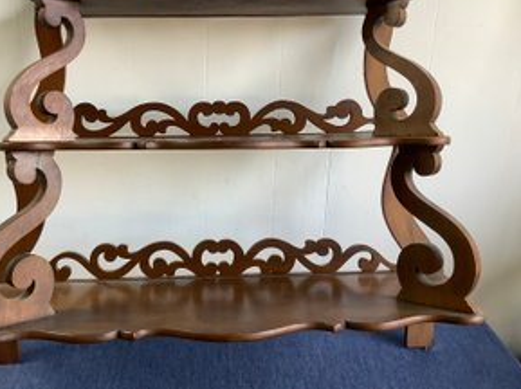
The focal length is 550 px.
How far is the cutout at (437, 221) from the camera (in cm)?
79.8
